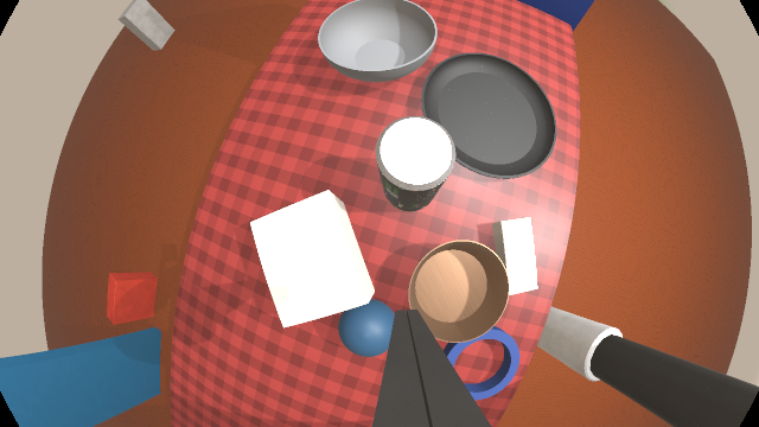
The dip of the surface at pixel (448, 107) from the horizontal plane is 0 deg.
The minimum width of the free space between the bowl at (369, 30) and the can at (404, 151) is 0.10 m.
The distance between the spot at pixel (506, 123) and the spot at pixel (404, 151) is 0.21 m.
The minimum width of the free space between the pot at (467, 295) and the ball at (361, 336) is 0.02 m.
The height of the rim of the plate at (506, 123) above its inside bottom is 0.02 m.
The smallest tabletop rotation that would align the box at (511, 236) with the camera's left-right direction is 84 deg.
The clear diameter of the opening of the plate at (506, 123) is 0.19 m.
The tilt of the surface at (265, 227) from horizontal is 0 deg.
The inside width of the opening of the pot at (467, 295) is 0.11 m.
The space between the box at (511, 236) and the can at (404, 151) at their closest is 0.08 m.
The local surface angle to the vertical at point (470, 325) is 14 deg.
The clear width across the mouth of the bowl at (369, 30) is 0.16 m.
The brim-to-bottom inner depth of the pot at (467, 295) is 0.05 m.
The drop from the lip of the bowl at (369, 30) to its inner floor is 0.06 m.
